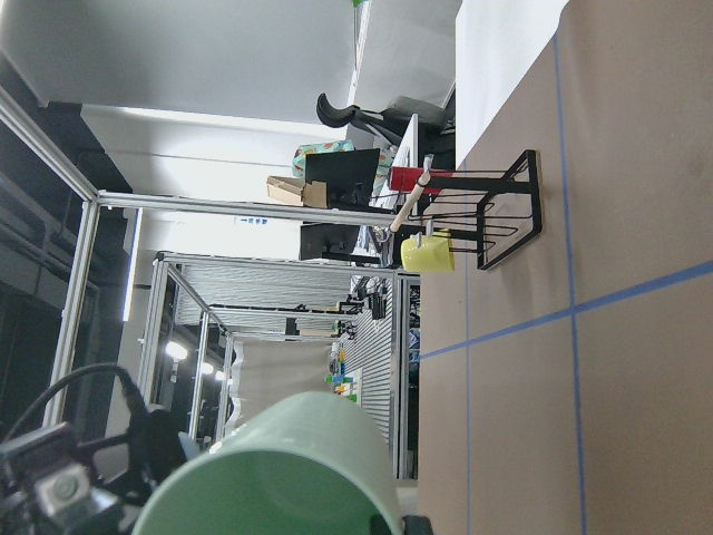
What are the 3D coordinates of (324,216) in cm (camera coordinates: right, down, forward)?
(-9.1, -13.9, 146.6)

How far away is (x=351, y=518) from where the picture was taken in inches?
7.69

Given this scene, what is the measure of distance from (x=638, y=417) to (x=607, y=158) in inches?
11.19

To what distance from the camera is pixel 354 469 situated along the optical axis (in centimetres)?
13.2

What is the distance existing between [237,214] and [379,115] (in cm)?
148.7

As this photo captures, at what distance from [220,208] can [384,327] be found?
39.96 inches

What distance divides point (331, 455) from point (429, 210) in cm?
130.6

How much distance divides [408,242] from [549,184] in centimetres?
26.5

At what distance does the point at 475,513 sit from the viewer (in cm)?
93.0

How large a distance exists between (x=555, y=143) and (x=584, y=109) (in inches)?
3.03

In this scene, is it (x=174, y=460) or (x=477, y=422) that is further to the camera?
(x=477, y=422)

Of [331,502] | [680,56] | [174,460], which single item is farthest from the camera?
[680,56]

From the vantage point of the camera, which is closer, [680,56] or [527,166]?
[680,56]

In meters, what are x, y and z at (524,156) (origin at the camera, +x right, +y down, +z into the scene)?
(0.258, -0.168, 0.793)

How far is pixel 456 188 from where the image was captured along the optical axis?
2.472ft

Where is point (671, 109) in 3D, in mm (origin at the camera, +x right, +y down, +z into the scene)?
(299, -148, 487)

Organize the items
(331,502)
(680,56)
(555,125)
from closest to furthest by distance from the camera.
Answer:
(331,502) < (680,56) < (555,125)

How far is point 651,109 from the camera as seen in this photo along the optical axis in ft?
1.69

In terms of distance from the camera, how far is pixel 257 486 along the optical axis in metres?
0.20

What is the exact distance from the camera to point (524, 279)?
2.584 feet

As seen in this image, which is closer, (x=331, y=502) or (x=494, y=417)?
(x=331, y=502)

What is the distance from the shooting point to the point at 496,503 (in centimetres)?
83.8

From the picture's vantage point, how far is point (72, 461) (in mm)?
254
